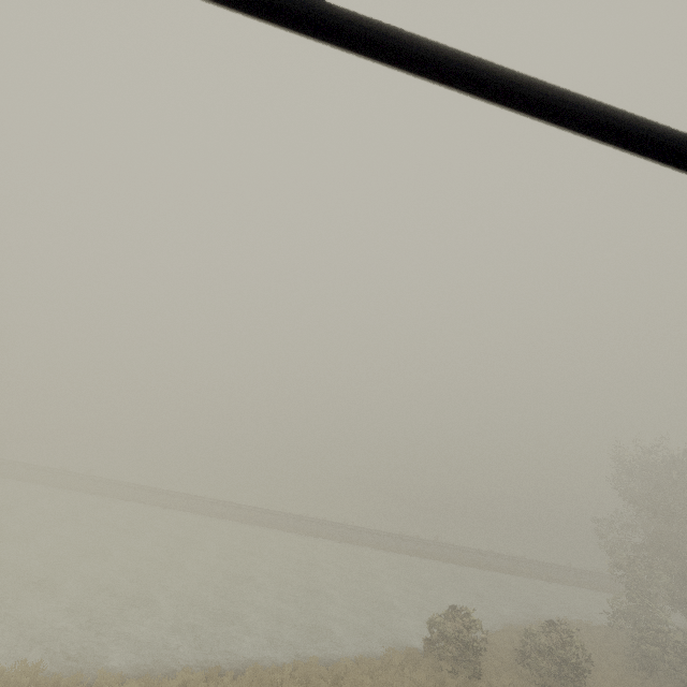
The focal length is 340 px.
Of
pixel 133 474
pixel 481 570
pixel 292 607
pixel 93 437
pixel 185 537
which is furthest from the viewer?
pixel 93 437

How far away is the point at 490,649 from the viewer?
806 inches

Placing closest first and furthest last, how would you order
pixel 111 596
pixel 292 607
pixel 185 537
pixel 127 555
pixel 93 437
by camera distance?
pixel 111 596, pixel 292 607, pixel 127 555, pixel 185 537, pixel 93 437

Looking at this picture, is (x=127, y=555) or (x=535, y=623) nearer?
(x=127, y=555)

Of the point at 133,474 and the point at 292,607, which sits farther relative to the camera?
the point at 133,474

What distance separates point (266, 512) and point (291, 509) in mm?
10621

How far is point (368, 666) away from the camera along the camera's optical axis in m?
16.5

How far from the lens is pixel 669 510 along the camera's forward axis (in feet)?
78.9

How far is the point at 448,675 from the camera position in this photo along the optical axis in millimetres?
17031

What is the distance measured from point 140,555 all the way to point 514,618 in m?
29.0

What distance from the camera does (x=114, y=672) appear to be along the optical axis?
1367 centimetres

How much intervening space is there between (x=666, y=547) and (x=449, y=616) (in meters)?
17.6

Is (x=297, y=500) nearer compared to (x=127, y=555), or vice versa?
(x=127, y=555)
